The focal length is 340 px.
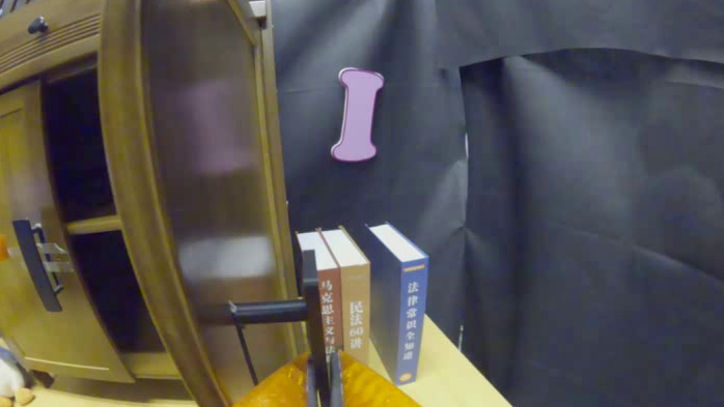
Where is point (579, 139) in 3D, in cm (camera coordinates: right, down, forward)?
(42.0, -14.6, 53.0)

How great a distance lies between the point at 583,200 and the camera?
54.5 cm

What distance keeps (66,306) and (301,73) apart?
2.707 feet

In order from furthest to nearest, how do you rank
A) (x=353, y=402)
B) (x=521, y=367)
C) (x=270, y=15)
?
(x=521, y=367), (x=270, y=15), (x=353, y=402)

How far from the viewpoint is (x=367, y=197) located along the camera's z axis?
0.98m

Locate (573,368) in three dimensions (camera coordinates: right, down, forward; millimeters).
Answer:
(500, 401, 556)

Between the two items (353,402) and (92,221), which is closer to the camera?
(353,402)

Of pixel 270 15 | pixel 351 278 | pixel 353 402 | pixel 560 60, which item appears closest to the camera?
pixel 353 402

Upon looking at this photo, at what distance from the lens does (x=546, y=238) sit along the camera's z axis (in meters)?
0.65

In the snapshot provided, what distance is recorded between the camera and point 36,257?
0.829ft

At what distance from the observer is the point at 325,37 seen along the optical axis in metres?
0.83

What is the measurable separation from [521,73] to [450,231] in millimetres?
618

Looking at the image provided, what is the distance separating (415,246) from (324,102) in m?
0.61

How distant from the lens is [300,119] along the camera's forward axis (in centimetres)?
88.3

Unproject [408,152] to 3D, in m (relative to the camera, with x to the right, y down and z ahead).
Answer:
(0.139, -0.171, 0.972)

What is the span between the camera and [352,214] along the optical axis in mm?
990

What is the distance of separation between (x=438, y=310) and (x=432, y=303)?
4.2 cm

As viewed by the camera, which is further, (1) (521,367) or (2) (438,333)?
(1) (521,367)

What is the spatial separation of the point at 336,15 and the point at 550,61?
0.60m

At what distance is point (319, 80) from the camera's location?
86.4 centimetres

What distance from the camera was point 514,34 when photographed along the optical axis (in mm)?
594

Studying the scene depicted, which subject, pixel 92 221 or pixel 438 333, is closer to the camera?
pixel 92 221

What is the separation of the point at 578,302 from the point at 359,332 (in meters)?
0.48
